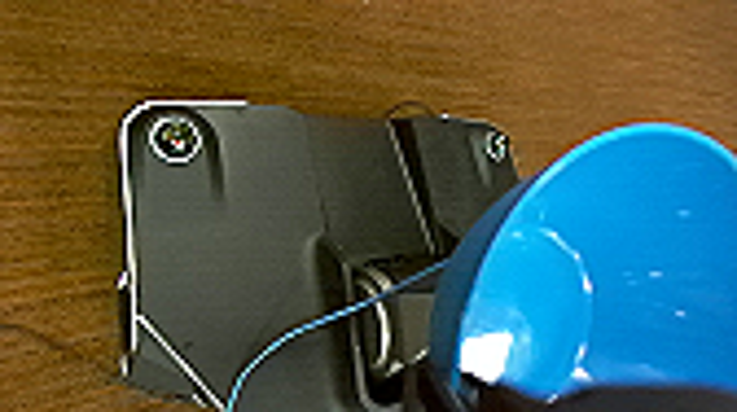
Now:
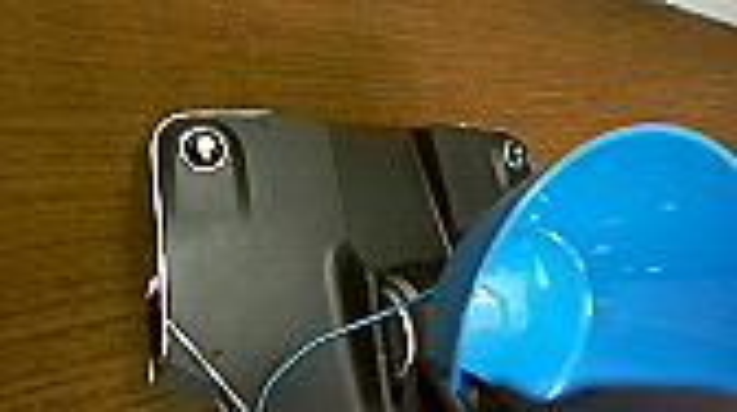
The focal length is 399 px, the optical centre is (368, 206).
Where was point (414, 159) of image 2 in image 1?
[396, 151]
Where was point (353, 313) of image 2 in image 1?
[331, 305]
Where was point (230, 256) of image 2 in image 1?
[203, 248]
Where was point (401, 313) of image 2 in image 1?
[376, 304]
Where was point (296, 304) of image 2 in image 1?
[271, 297]
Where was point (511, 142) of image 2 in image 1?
[493, 133]
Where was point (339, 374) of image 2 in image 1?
[315, 366]
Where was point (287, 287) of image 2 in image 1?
[262, 279]
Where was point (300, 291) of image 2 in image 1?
[275, 283]
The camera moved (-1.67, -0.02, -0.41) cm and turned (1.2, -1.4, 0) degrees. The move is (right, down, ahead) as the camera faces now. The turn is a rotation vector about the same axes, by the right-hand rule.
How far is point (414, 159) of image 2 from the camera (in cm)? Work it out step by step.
In image 1: (396, 151)
Lens distortion: small
Without the rotation = (396, 151) rotated by (-1.2, 1.4, 0) degrees = (406, 159)
Parallax in x = 406 − 414 = -8 px, too small to triangulate
Estimated depth ≈ 68.6 cm
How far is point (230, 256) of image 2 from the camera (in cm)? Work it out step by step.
In image 1: (203, 248)
Lens distortion: small
Without the rotation = (203, 248) rotated by (-1.2, 1.4, 0) degrees = (214, 256)
Parallax in x = 214 − 230 = -16 px
Pixels from centre = 214 − 368 = -154 px
Depth = (focal length × move right − pixels from centre × move ahead) ÷ parallax = (399 × (-1.67) − (-154) × (-0.41)) ÷ (-16) = (-666.33 − 63.14) ÷ (-16) = -729.47 ÷ (-16) = 45.6 cm
